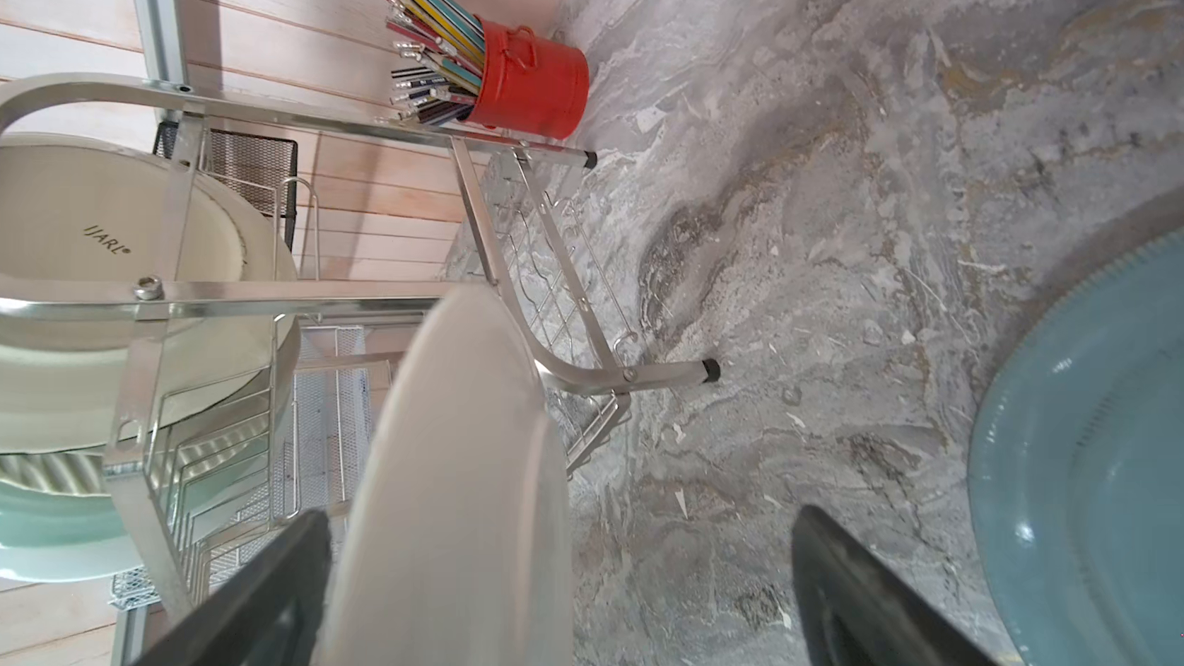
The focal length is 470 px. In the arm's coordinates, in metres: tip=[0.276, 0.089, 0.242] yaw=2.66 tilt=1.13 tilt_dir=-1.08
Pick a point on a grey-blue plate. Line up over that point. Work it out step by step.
Grey-blue plate: pixel (1122, 429)
Where the gripper would land: (981, 406)
Offset right in the picture ≈ 0.036 m
Offset up in the picture ≈ -0.002 m
Picture right, in the arm's axes = (cos(yaw), sin(yaw)) = (cos(2.66), sin(2.66)) = (-0.886, 0.463)
Picture up, in the arm's axes = (-sin(yaw), cos(yaw)) = (-0.463, -0.886)
Move = offset right × picture right + offset up × picture up = 0.036 × (-0.886, 0.463) + (-0.002) × (-0.463, -0.886) = (-0.031, 0.018) m
Target = tip + move = (0.276, 0.089) + (-0.031, 0.018) = (0.245, 0.107) m
Distance to move = √((-0.031)² + 0.018²) = 0.036 m
Lined up to begin with (within 0.02 m)? 0.036 ≥ 0.02, so no
